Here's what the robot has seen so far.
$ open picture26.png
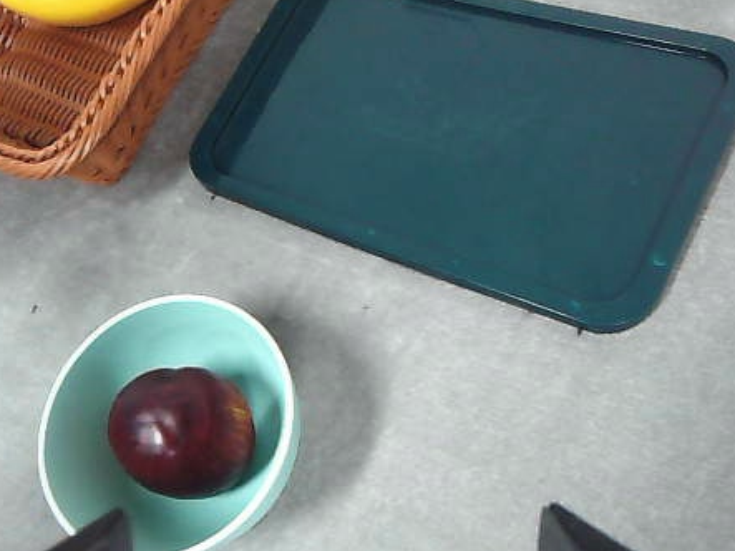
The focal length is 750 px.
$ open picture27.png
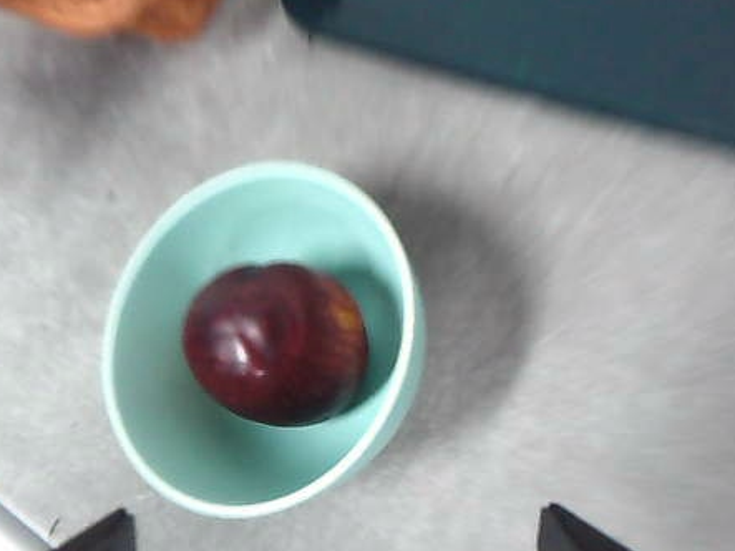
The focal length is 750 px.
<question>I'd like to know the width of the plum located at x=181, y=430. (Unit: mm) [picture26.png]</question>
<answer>64</answer>
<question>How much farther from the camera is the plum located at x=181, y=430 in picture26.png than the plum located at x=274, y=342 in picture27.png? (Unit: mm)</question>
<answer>75</answer>
